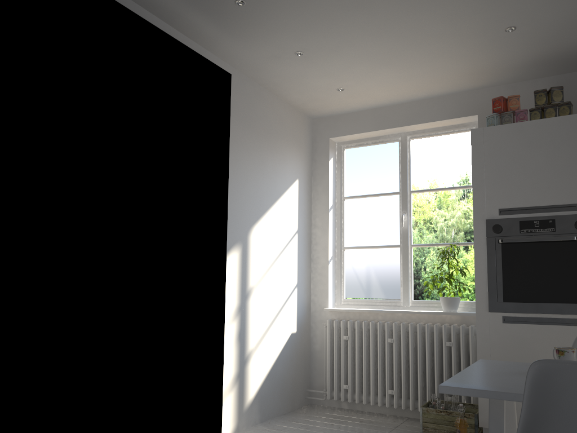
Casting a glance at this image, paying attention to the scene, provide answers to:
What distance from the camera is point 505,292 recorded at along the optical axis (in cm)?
321

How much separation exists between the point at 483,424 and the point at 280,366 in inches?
60.6

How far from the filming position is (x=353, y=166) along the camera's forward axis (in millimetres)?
4615

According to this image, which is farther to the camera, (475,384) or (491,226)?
(491,226)

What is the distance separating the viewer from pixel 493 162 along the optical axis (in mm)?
3332

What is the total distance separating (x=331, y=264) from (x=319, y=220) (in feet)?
1.36

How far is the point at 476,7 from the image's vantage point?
2813 millimetres

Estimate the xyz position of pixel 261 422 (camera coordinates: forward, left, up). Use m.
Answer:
(3.72, 0.20, -1.38)

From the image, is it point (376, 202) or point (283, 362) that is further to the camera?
point (376, 202)

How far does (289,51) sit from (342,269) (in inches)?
79.3

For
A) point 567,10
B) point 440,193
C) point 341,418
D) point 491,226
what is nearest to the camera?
point 567,10

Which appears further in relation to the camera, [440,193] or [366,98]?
[440,193]

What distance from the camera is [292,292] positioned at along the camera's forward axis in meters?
4.20

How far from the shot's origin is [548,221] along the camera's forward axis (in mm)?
3121

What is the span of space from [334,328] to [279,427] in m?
0.94

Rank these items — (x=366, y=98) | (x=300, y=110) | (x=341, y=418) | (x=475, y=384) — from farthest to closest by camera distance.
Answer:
1. (x=300, y=110)
2. (x=366, y=98)
3. (x=341, y=418)
4. (x=475, y=384)

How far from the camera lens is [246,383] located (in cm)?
357

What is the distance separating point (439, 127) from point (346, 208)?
3.49 feet

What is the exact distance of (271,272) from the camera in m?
3.93

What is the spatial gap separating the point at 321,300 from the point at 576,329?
2.03 metres

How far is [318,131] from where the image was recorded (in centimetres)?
462

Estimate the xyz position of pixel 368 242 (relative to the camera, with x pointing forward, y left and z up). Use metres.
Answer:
(4.47, -0.71, -0.05)

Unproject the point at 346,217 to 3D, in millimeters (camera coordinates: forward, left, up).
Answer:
(4595, -537, 167)
